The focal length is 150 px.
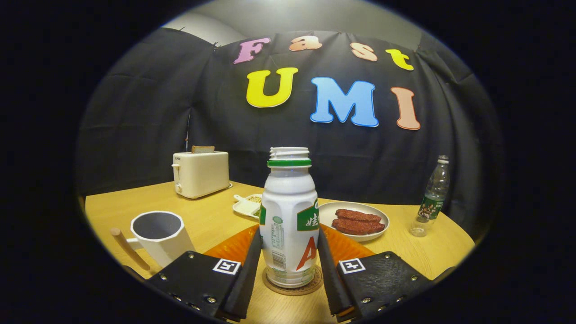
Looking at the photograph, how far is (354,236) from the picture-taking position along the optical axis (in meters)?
0.23

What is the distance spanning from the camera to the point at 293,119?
0.74 metres

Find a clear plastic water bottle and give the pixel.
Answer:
[433, 196]

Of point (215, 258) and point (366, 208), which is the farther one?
point (366, 208)

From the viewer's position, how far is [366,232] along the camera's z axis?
25.4cm

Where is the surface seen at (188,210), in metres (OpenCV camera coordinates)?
(-0.324, 0.154, 0.362)

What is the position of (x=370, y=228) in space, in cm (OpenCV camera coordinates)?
(17.0, 15.2, 26.2)

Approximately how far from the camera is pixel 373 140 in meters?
0.64

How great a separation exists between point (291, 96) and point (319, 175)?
520mm

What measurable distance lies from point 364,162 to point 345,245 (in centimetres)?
66.1

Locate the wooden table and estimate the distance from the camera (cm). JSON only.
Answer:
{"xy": [207, 220], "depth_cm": 32.7}

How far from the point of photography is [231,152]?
887mm

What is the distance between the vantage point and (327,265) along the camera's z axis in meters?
0.08

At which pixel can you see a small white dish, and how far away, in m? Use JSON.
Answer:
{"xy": [247, 205], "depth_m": 0.418}

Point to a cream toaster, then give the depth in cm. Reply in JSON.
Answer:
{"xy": [200, 173], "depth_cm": 48.6}

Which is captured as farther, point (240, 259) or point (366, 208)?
point (366, 208)

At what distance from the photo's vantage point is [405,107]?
1.851 ft

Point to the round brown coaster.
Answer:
[293, 291]

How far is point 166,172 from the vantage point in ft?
3.00

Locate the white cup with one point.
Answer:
(158, 235)

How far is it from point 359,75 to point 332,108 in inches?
12.26

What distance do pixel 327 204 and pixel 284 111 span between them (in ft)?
2.00

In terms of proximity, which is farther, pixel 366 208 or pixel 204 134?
pixel 204 134
